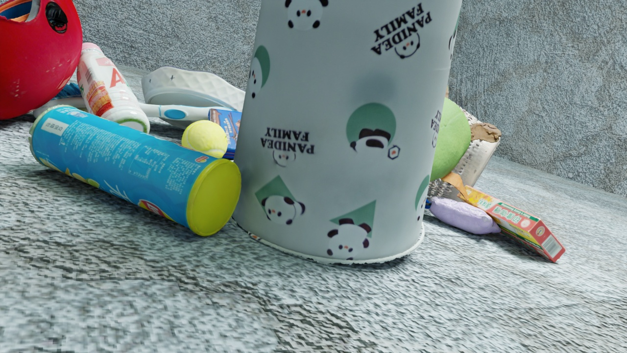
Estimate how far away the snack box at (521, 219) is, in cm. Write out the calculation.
Edges: (466, 190), (565, 251)
True size ≈ 17.2 cm
Size in pixels = √((565 - 466)² + (251 - 190)²) = 116 px
Focal length ≈ 450 px
Distance = focal length · true size / size in pixels = 450 · 17.2 / 116 = 66.7 cm
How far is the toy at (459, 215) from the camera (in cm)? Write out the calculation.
Edges: (427, 201), (501, 231)
True size ≈ 11.7 cm
Size in pixels = √((501 - 427)² + (231 - 201)²) = 80 px
Distance = focal length · true size / size in pixels = 450 · 11.7 / 80 = 65.8 cm
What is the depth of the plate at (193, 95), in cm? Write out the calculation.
Edges: (142, 90), (243, 105)
True size ≈ 19.1 cm
Size in pixels = √((243 - 142)² + (105 - 90)²) = 102 px
Distance = focal length · true size / size in pixels = 450 · 19.1 / 102 = 84.3 cm
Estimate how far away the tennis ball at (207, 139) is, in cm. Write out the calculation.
Edges: (184, 130), (228, 145)
True size ≈ 6.7 cm
Size in pixels = √((228 - 184)² + (145 - 130)²) = 46 px
Distance = focal length · true size / size in pixels = 450 · 6.7 / 46 = 65.5 cm
